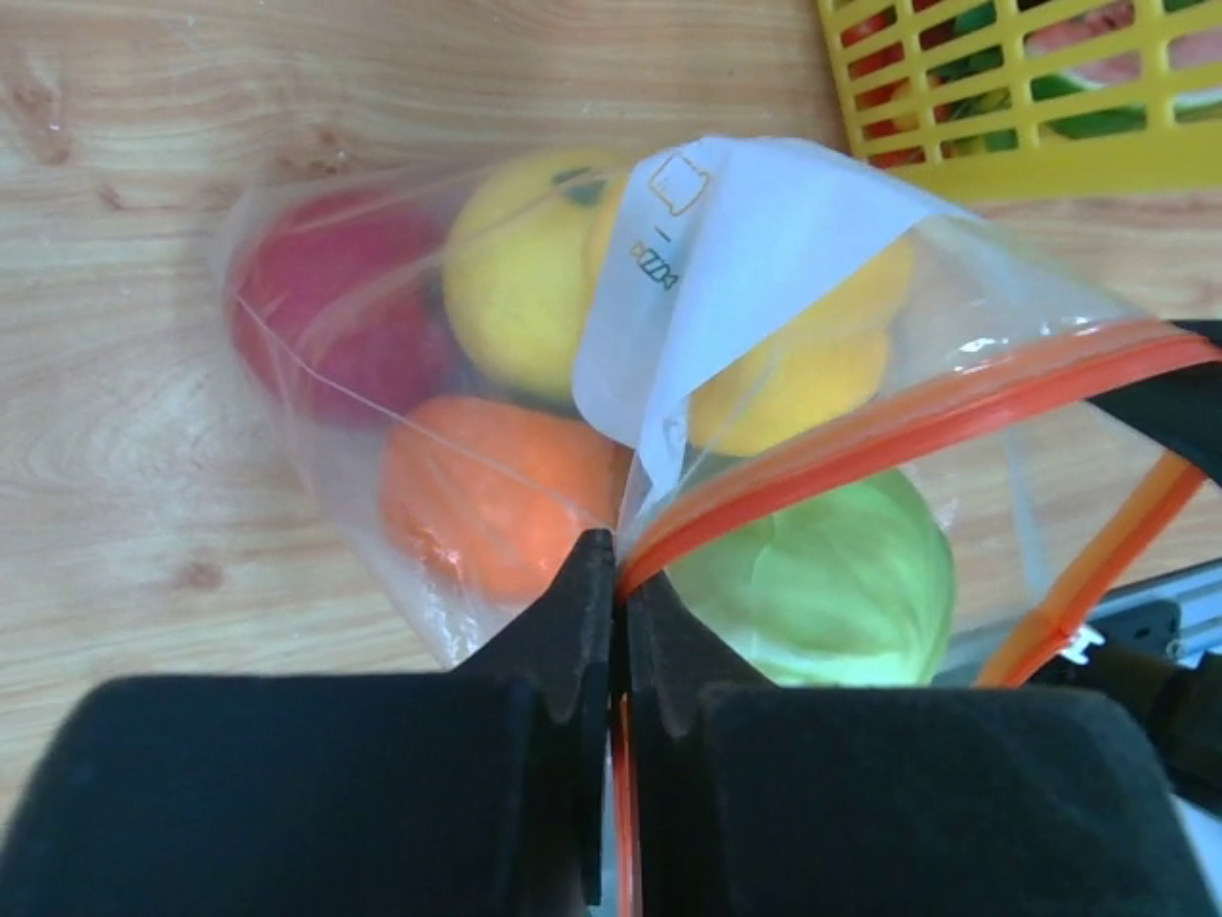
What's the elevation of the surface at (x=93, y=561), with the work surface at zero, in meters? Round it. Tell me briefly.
Measured up from the work surface, the surface at (x=93, y=561) is at 0.00m.

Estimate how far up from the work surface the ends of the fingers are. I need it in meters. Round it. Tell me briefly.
To bring its tips level with the work surface, the hand must descend 0.19m.

